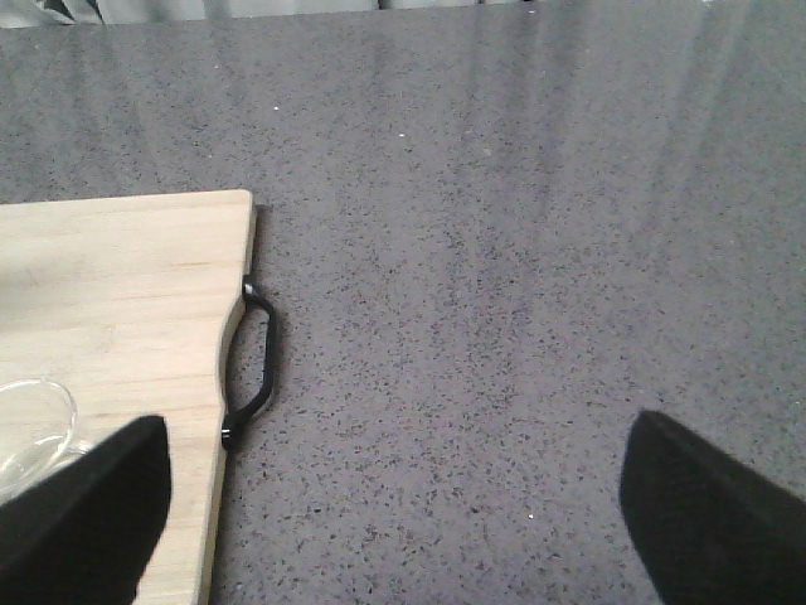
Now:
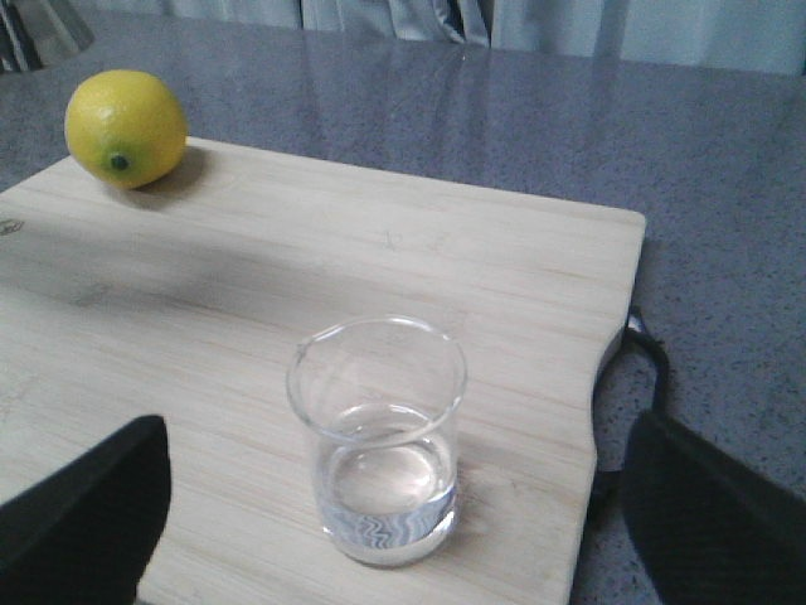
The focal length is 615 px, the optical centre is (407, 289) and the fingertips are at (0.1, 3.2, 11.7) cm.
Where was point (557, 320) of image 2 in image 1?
[188, 308]
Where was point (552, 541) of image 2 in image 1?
[196, 478]
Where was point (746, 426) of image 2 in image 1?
[333, 339]
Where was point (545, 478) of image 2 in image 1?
[188, 436]
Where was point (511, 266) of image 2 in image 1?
[146, 270]
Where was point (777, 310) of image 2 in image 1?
[355, 241]
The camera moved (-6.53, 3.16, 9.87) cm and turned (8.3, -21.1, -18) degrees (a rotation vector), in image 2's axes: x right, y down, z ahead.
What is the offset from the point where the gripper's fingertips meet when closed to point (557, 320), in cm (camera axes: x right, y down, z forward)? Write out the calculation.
Match in image 1: (188, 308)
Lens distortion: small
Corrected for the turn = (188, 308) rotated by (-8.3, 21.1, 18) degrees = (410, 363)
Disparity in x = 410 - 557 = -147 px
Pixels from centre = 410 - 407 = 3 px
Depth = (focal length * move right - pixels from centre * move ahead) / disparity = (615 * (-6.53) - 3 * 9.87) / (-147) = (-4015.95 - 29.61) / (-147) = -4045.56 / (-147) = 27.5 cm
Right of the camera = (x - centre x) * depth / focal length = (557 - 407) * 27.5 / 615 = 6.7 cm
Down from the camera = (y - centre y) * depth / focal length = (320 - 289) * 27.5 / 615 = 1.4 cm
Offset = (right, down, depth) - fingertips = (6.7, 1.4, 27.5) - (0.1, 3.2, 11.7) = (6.6, -1.8, 15.8) cm
Between the fingers? no
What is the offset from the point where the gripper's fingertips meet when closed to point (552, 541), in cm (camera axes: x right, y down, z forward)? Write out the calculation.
Match in image 1: (196, 478)
Lens distortion: small
Corrected for the turn = (196, 478) rotated by (-8.3, 21.1, 18) degrees = (363, 523)
Disparity in x = 363 - 552 = -189 px
Pixels from centre = 363 - 407 = -44 px
Depth = (focal length * move right - pixels from centre * move ahead) / disparity = (615 * (-6.53) - (-44) * 9.87) / (-189) = (-4015.95 - (-434.28)) / (-189) = -3581.67 / (-189) = 19.0 cm
Right of the camera = (x - centre x) * depth / focal length = (552 - 407) * 19.0 / 615 = 4.5 cm
Down from the camera = (y - centre y) * depth / focal length = (541 - 289) * 19.0 / 615 = 7.8 cm
Offset = (right, down, depth) - fingertips = (4.5, 7.8, 19.0) - (0.1, 3.2, 11.7) = (4.4, 4.6, 7.3) cm
Between the fingers? no
